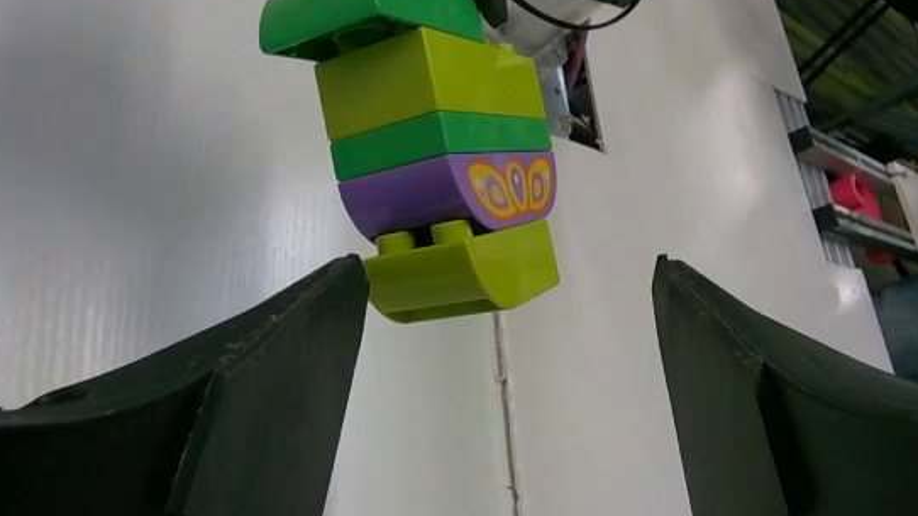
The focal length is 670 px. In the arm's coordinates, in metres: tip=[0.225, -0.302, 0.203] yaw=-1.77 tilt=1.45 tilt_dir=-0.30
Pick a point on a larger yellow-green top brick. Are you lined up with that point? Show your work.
Larger yellow-green top brick: at (419, 73)
Spot straight below the gripper: (496, 281)
Offset right in the picture ≈ -0.031 m
Offset up in the picture ≈ 0.036 m
Picture right, in the arm's axes = (cos(yaw), sin(yaw)) = (cos(-1.77), sin(-1.77)) = (-0.198, -0.980)
Picture up, in the arm's axes = (-sin(yaw), cos(yaw)) = (0.980, -0.198)
Move = offset right × picture right + offset up × picture up = -0.031 × (-0.198, -0.980) + 0.036 × (0.980, -0.198) = (0.041, 0.023) m
New position = tip + move = (0.225, -0.302) + (0.041, 0.023) = (0.266, -0.279) m
Length of the move = √(0.041² + 0.023²) = 0.047 m
Lined up (within 0.02 m)? 0.047 ≥ 0.02, so no
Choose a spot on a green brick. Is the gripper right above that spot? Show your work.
Green brick: at (449, 132)
Spot straight below the gripper: (496, 281)
Offset right in the picture ≈ -0.021 m
Offset up in the picture ≈ 0.025 m
Picture right, in the arm's axes = (cos(yaw), sin(yaw)) = (cos(-1.77), sin(-1.77)) = (-0.198, -0.980)
Picture up, in the arm's axes = (-sin(yaw), cos(yaw)) = (0.980, -0.198)
Move = offset right × picture right + offset up × picture up = -0.021 × (-0.198, -0.980) + 0.025 × (0.980, -0.198) = (0.029, 0.016) m
New position = tip + move = (0.225, -0.302) + (0.029, 0.016) = (0.254, -0.286) m
Length of the move = √(0.029² + 0.016²) = 0.033 m
Lined up (within 0.02 m)? 0.033 ≥ 0.02, so no
